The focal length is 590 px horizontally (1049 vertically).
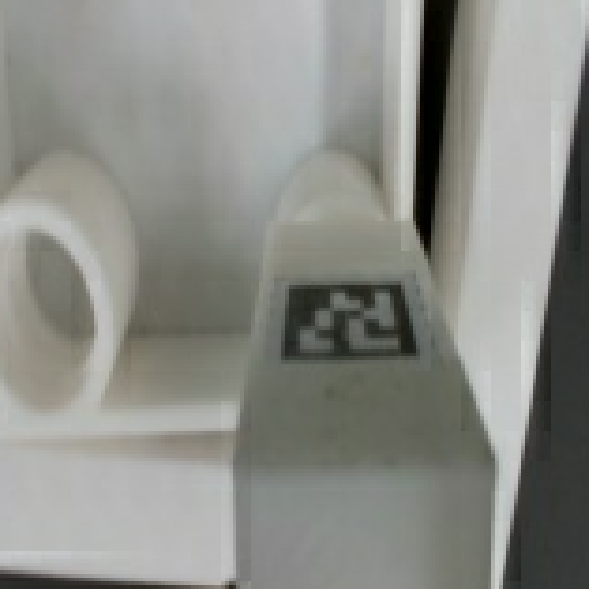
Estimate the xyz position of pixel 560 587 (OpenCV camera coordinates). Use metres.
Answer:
(0.088, 0.055, 0.192)

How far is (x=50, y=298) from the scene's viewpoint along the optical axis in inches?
6.50

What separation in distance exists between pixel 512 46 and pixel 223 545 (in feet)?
0.31

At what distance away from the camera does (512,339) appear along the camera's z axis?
14.0 cm

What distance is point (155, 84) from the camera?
0.515 feet

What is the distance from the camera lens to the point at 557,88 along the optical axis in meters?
0.13

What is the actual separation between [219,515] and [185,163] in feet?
0.18

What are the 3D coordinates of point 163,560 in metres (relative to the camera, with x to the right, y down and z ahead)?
(-0.033, 0.038, 0.151)

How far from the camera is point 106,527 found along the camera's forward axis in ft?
0.49

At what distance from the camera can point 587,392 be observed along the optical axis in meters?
0.18

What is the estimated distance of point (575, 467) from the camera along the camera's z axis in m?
0.18

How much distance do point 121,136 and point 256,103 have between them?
3.6 cm

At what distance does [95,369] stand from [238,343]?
3.8cm

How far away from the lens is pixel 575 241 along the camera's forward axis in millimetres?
168

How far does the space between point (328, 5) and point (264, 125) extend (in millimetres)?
24

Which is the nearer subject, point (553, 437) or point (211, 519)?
point (211, 519)

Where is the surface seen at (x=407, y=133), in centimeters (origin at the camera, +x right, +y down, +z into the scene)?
(2.8, -2.3, 14.9)

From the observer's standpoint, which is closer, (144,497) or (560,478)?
(144,497)

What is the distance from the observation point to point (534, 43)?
0.413ft

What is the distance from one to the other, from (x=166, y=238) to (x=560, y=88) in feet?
0.33
